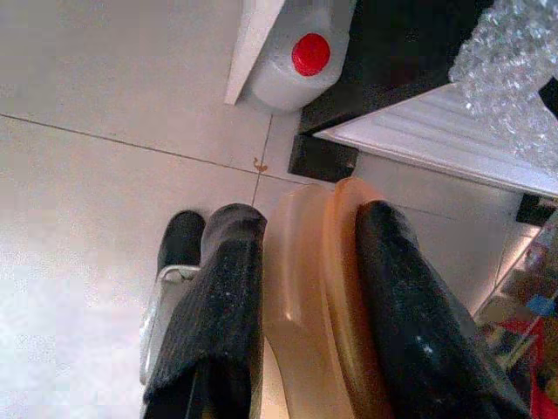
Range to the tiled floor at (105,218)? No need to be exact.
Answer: Approx. 23 in.
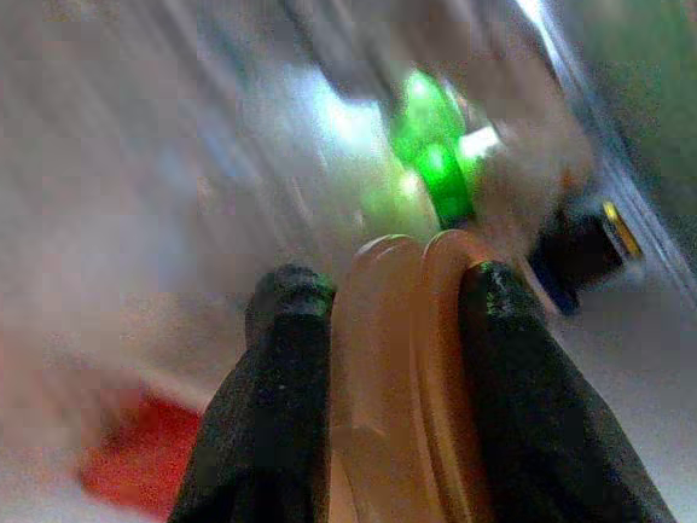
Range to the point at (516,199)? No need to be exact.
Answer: Approx. 16 in.
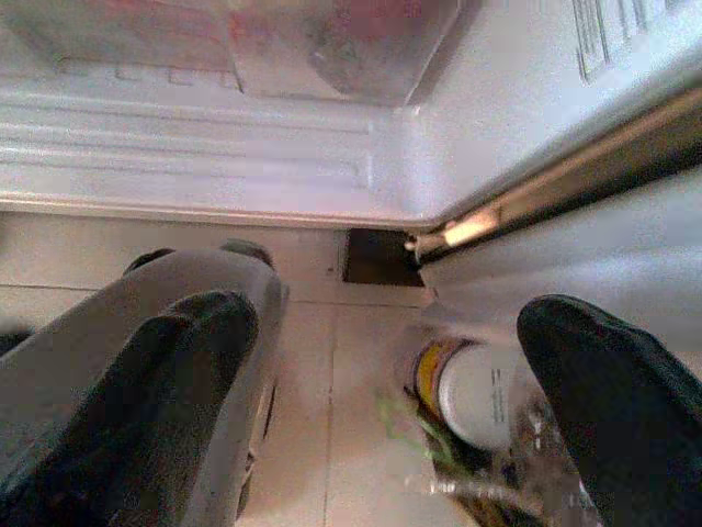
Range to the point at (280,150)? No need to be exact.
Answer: Approx. 18 in.
